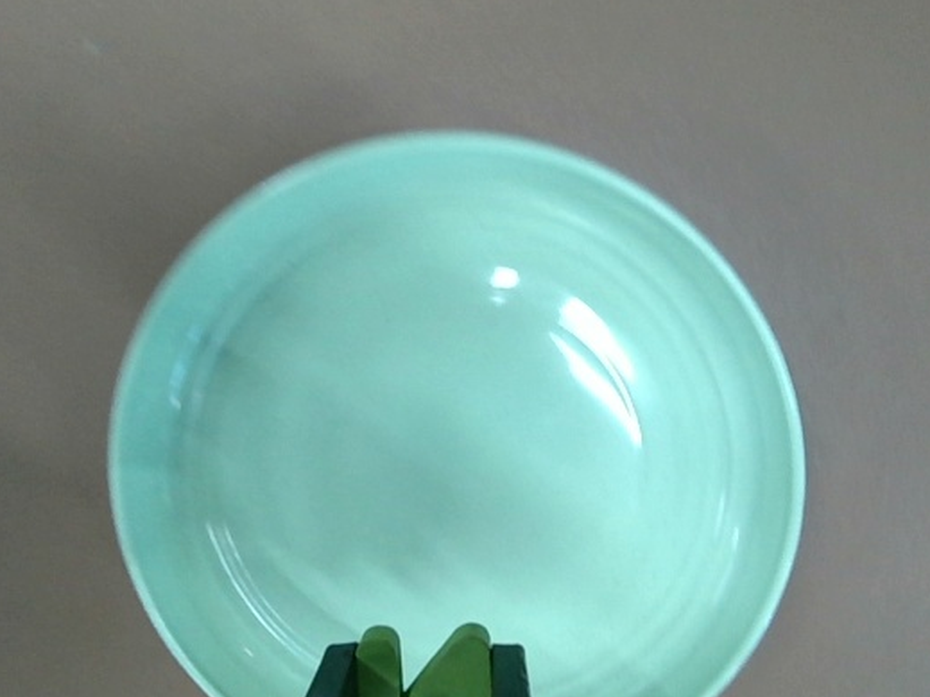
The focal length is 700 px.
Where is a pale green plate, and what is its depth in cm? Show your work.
Pixel: (452, 382)
Endpoints: (115, 405), (801, 465)
Span in pixels = √((801 - 115)² + (465 - 405)²) = 689 px
True span ≈ 19.4 cm
Depth = focal length × true span / span in pixels = 700 × 19.4 / 689 = 19.7 cm
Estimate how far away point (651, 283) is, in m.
0.20
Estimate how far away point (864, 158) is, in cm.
19.5
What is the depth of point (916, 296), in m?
0.20
